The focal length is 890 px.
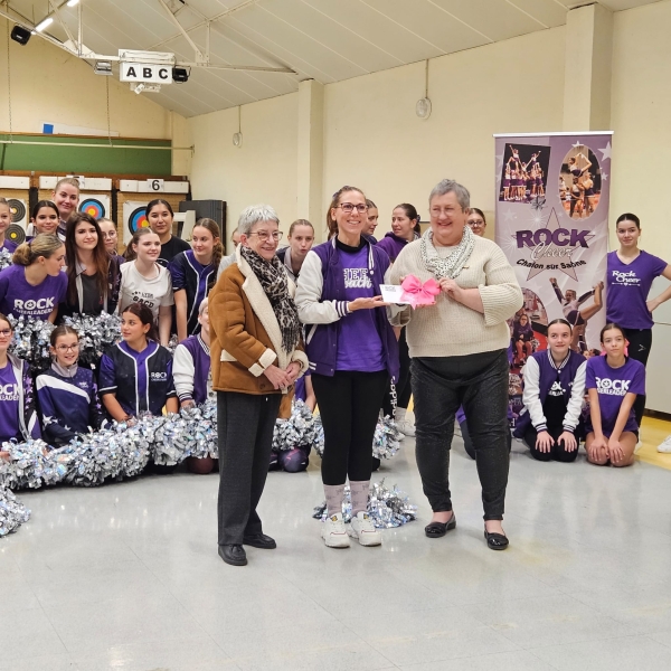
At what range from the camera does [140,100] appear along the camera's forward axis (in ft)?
50.9

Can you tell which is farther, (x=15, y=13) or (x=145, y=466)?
(x=15, y=13)

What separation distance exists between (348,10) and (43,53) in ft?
24.9

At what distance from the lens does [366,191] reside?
10727 mm

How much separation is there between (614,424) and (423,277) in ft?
7.88

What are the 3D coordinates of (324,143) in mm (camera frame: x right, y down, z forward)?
(-140, -2520, 11695)

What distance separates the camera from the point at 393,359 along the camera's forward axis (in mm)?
3639

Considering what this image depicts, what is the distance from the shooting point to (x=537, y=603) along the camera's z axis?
3.10 m

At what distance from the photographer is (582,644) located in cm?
277

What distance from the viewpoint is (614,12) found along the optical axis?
722 centimetres

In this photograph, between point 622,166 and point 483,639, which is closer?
point 483,639

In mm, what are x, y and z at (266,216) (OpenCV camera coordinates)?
(-265, -459, 3432)

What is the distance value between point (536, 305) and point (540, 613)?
9.89 ft

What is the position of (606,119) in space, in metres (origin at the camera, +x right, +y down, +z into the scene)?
(2.22, -1.77, 7.28)

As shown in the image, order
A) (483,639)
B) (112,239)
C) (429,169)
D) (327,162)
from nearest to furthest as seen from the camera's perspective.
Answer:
(483,639)
(112,239)
(429,169)
(327,162)

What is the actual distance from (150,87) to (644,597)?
1006 cm

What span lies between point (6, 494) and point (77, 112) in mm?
12368

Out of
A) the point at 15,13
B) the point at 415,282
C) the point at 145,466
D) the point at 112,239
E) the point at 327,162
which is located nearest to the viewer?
the point at 415,282

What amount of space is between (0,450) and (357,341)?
6.62 ft

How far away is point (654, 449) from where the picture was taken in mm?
5910

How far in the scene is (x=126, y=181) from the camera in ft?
49.1

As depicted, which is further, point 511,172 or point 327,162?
point 327,162

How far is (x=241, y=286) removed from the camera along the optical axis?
133 inches
